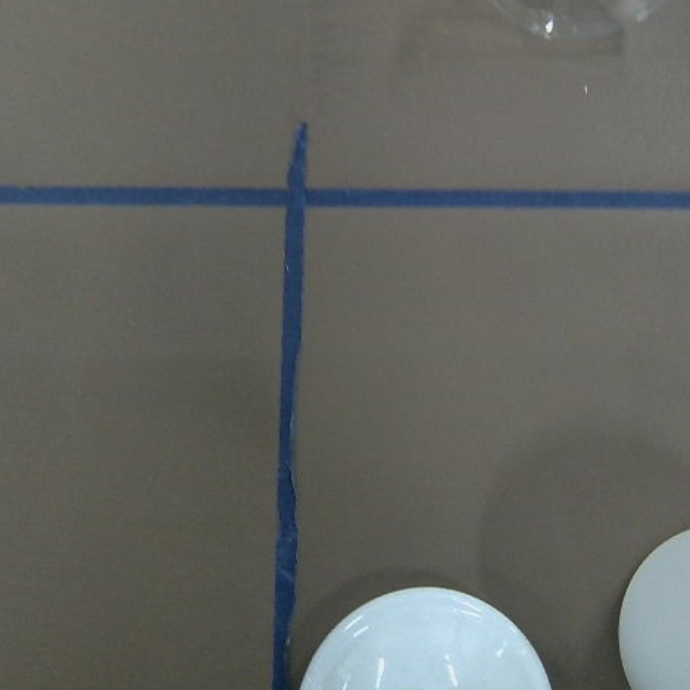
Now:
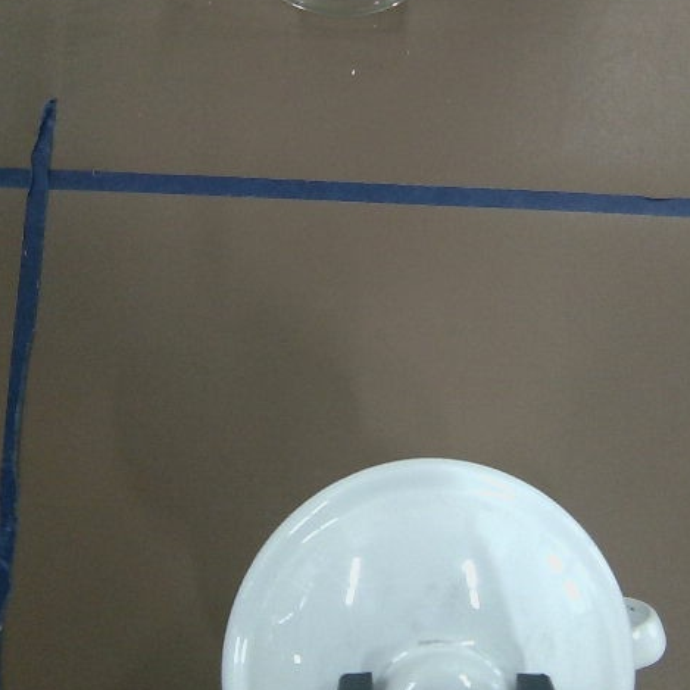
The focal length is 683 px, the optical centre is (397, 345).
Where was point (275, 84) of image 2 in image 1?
[511, 102]
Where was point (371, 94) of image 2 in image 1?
[601, 109]
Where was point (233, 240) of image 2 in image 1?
[484, 249]
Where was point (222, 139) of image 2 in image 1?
[466, 154]
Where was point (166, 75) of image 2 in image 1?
[409, 97]
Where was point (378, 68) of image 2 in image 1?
[605, 84]
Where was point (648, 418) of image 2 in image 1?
out of view
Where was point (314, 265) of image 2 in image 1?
[562, 270]
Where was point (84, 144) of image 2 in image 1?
[337, 164]
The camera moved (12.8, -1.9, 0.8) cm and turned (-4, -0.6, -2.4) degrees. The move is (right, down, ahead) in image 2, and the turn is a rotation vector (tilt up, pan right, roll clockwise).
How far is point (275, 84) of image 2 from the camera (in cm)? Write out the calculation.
Match in image 1: (511, 102)
Lens distortion: small
With the camera's turn undone = (511, 102) rotated by (4, 0.6, 2.4) degrees = (533, 52)
Parallax in x = 533 − 275 = 258 px
Pixels from centre = 533 − 397 = 136 px
Depth = (focal length × move right − pixels from centre × move ahead) ÷ parallax = (683 × 12.8 − 136 × 0.8) ÷ 258 = (8742.4 − 108.8) ÷ 258 = 8633.6 ÷ 258 = 33.5 cm
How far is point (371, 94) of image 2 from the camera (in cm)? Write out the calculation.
Match in image 1: (601, 109)
Lens distortion: small
With the camera's turn undone = (601, 109) rotated by (4, 0.6, 2.4) degrees = (625, 63)
Parallax in x = 625 − 371 = 254 px
Pixels from centre = 625 − 397 = 228 px
Depth = (focal length × move right − pixels from centre × move ahead) ÷ parallax = (683 × 12.8 − 228 × 0.8) ÷ 254 = (8742.4 − 182.4) ÷ 254 = 8560 ÷ 254 = 33.7 cm
